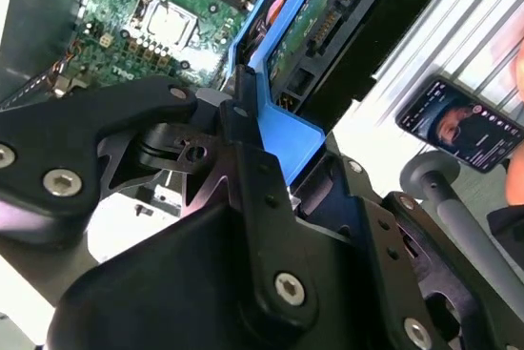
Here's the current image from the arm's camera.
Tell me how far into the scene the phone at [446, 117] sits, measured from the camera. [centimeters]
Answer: 47.0 cm
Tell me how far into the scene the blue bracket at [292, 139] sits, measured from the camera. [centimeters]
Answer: 12.9 cm
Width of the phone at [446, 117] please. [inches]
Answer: 3.0 in
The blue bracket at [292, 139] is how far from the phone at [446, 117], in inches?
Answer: 16.3 in
